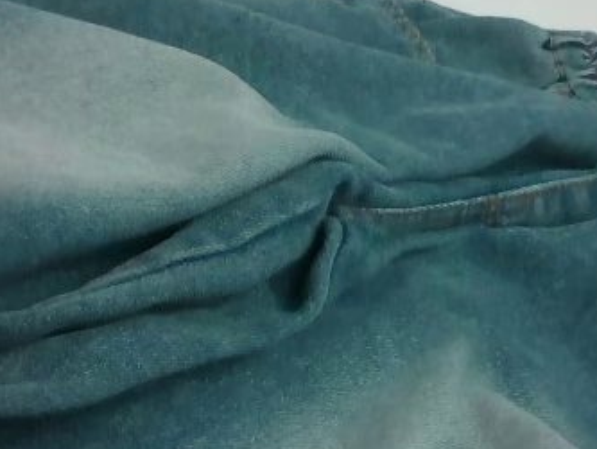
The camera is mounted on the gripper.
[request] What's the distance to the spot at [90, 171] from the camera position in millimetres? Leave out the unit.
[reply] 296
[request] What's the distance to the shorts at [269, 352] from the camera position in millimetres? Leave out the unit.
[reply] 301
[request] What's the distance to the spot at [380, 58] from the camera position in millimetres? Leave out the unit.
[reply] 435
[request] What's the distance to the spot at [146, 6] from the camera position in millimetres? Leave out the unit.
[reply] 385
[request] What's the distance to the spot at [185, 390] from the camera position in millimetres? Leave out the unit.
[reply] 274
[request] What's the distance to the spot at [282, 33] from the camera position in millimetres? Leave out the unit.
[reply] 411
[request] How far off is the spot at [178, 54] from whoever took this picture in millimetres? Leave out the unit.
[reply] 361
